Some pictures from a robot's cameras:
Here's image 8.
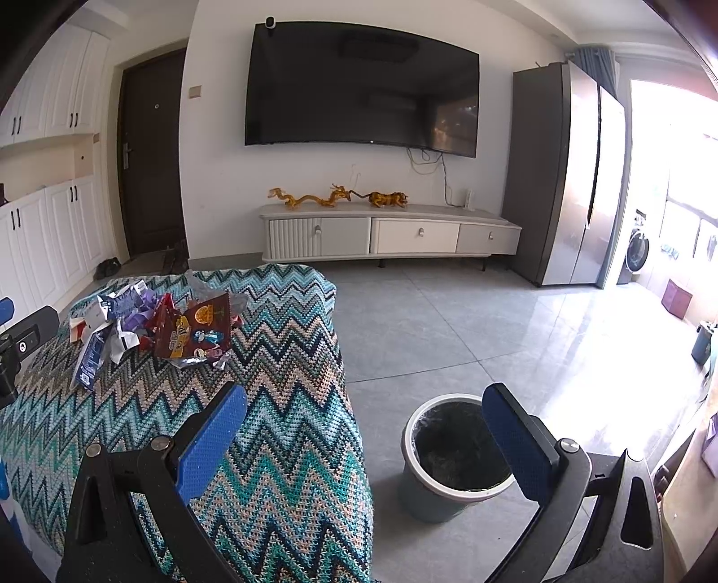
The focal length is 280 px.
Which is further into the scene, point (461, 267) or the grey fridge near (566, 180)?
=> Point (461, 267)
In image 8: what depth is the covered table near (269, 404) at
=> 0.27 metres
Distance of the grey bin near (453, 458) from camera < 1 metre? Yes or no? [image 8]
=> Yes
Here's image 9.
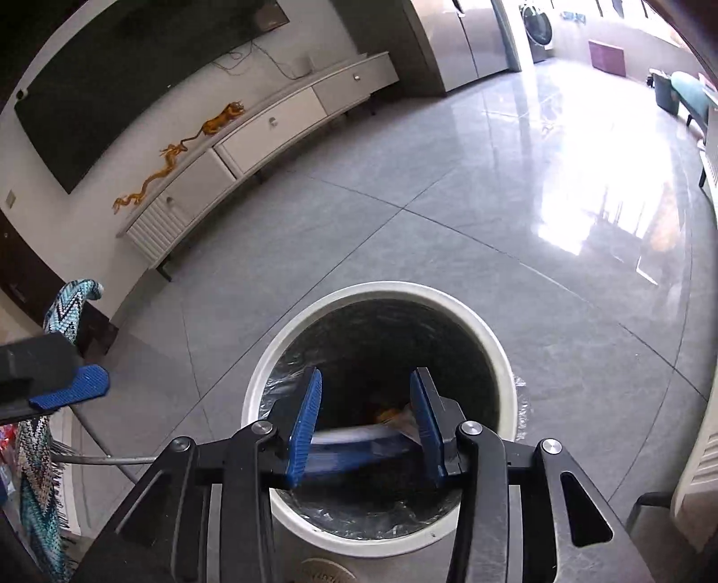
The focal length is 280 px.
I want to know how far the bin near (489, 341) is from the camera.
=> 0.19 metres
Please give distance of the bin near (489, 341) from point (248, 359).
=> 0.61 metres
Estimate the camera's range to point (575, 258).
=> 0.46 metres
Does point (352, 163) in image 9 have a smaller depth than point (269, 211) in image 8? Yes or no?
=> Yes
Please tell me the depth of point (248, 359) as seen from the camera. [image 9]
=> 0.65 metres
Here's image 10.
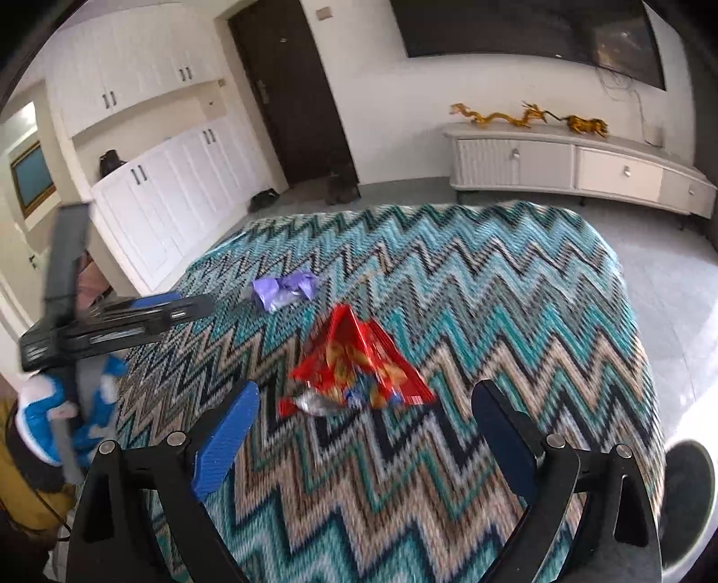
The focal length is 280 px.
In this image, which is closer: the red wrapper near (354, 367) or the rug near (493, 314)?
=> The red wrapper
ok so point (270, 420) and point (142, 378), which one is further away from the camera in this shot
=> Point (142, 378)
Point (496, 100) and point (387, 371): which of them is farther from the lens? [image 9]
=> Point (496, 100)
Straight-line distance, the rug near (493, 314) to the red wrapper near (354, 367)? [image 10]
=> 0.12 metres
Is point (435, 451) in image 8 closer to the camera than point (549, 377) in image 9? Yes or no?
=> No
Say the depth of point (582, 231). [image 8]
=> 1.55 metres
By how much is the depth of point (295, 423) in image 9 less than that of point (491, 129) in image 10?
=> 0.90 metres
